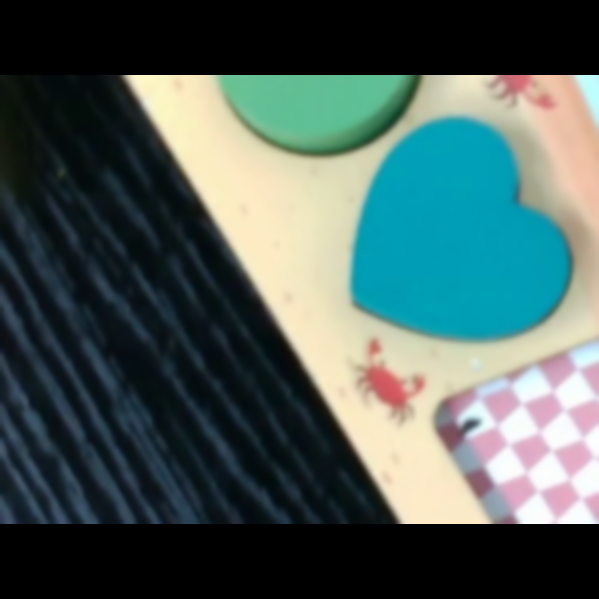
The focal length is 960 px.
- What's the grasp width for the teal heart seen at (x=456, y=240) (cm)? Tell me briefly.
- Approximately 3.6 cm.
